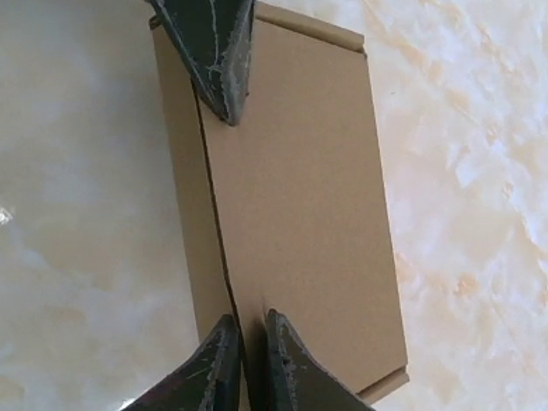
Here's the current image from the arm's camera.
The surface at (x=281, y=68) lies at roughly 7 inches from the camera.
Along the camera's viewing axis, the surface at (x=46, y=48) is 7 inches out.
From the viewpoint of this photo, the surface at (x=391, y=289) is 8 inches away.
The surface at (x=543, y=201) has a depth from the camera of 12 inches.
